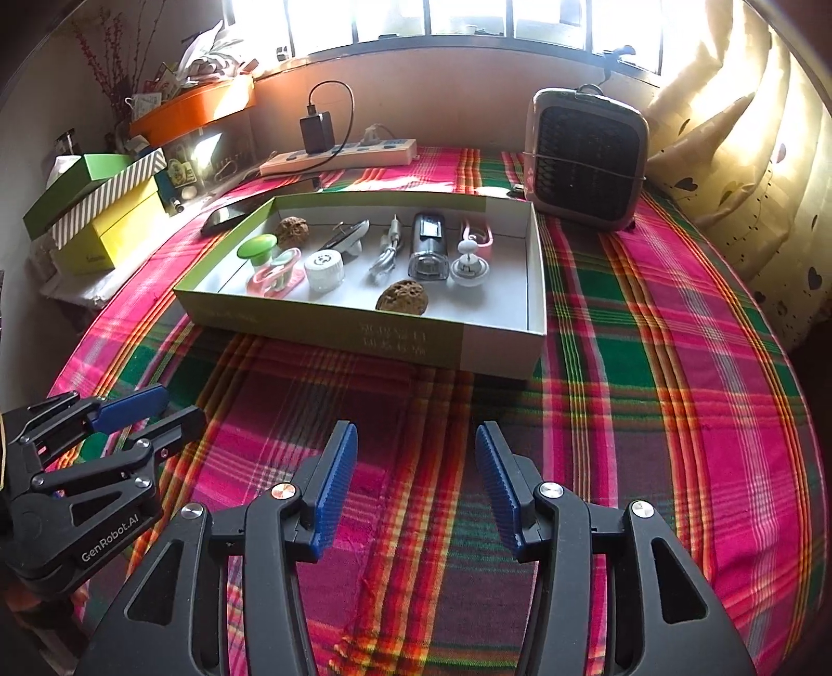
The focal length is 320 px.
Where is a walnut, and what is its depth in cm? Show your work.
Pixel: (405, 297)
Edge pixels: (382, 293), (428, 299)
Size in pixels = √((428 - 382)² + (299 - 293)²) = 46 px
Actual size ≈ 2.6 cm
Depth = focal length × actual size / size in pixels = 320 × 2.6 / 46 = 18.1 cm
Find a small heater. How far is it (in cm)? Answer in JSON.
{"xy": [585, 156], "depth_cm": 21.3}
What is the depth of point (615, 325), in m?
0.181
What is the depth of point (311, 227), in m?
0.281
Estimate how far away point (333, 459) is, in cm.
9.2
